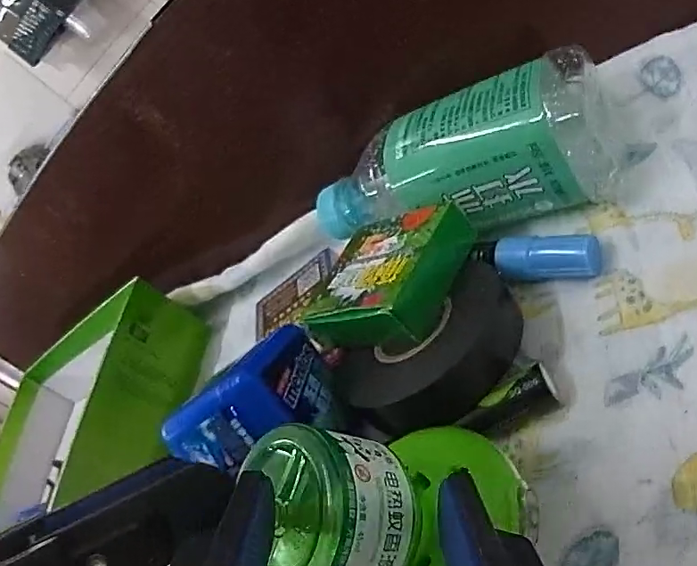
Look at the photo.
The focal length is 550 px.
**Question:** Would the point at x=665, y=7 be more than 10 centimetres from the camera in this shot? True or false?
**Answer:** True

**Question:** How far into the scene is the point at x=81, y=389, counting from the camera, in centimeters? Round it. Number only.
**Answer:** 50

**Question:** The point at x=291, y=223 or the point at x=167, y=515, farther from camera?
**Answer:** point at x=291, y=223

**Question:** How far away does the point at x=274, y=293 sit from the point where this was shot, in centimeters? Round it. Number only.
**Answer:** 31

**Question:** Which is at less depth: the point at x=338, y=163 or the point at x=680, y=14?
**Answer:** point at x=680, y=14

